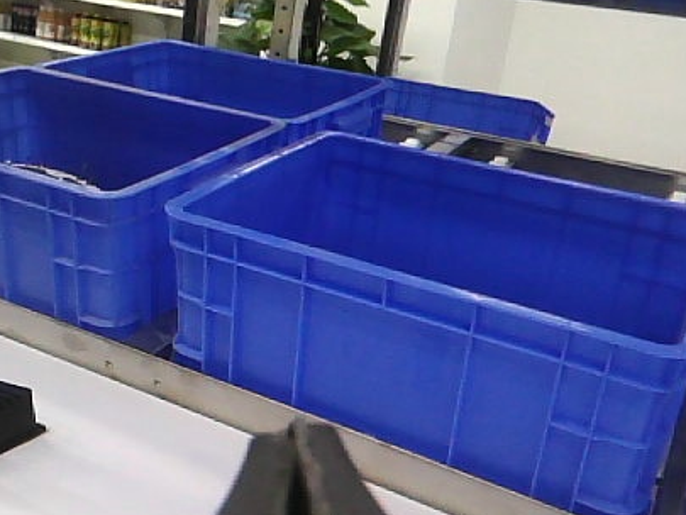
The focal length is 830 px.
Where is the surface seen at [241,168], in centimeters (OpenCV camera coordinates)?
(-9.9, -8.7, 80.8)

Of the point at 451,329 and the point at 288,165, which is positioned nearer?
the point at 451,329

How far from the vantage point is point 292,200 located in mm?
891

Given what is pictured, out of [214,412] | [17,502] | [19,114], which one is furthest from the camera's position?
[19,114]

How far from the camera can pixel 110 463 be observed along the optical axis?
63.6 centimetres

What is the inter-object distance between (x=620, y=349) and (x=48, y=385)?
0.484m

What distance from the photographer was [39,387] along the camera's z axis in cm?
73.3

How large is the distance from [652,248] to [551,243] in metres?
0.094

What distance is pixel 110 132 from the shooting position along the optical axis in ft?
3.556

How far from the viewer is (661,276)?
2.744 ft

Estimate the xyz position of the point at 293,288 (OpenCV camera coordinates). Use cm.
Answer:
(-3.9, 2.5, 66.1)

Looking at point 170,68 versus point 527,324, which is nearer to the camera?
point 527,324

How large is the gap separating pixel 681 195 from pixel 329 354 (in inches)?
37.01

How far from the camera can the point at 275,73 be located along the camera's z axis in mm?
1293

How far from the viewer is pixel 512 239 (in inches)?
34.96

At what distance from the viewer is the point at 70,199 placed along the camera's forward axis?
73.1 cm

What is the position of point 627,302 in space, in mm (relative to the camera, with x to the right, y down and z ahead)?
(281, 45, 856)

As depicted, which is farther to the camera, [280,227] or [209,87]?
[209,87]

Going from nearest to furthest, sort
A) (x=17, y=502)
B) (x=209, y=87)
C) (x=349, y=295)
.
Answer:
(x=17, y=502)
(x=349, y=295)
(x=209, y=87)

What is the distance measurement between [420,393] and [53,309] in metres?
0.377

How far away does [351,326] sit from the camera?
65.0cm

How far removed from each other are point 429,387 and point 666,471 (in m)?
0.202

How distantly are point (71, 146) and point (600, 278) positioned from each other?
0.702 metres
